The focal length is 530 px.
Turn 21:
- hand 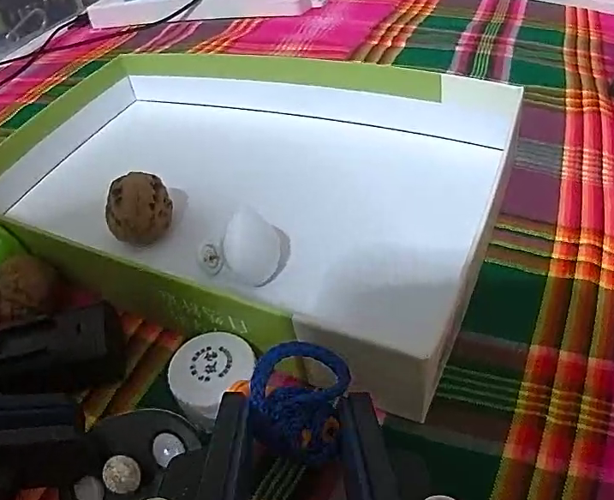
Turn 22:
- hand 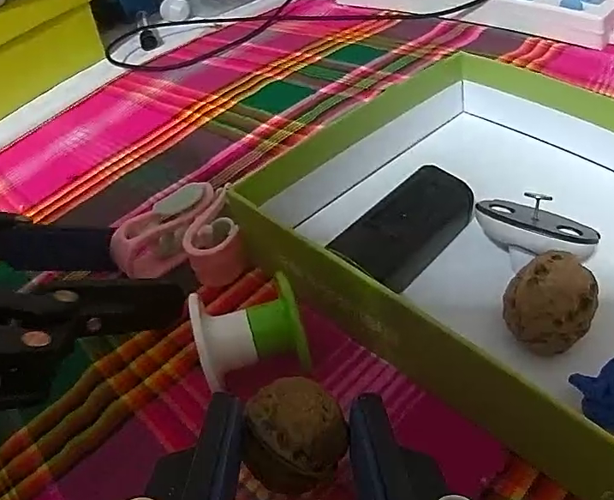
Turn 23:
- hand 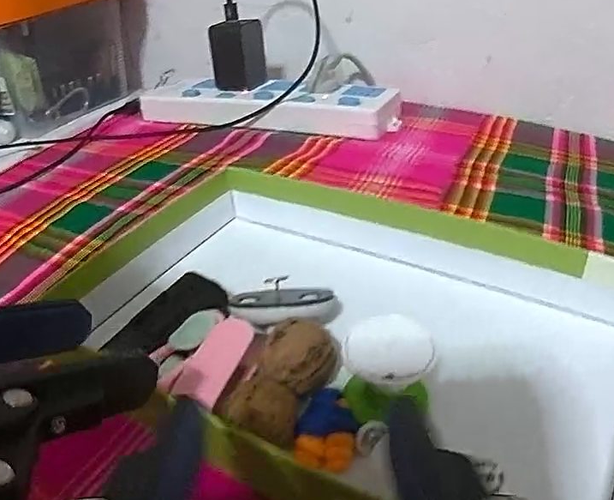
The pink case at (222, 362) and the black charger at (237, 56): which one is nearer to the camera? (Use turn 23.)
the pink case
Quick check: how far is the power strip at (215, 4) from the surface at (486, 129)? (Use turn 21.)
31.7 cm
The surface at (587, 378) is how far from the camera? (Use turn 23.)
19.4 cm
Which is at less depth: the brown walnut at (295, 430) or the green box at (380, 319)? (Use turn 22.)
the brown walnut
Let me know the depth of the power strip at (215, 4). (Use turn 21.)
44.0 cm
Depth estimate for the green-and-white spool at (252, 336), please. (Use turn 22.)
14.9 cm
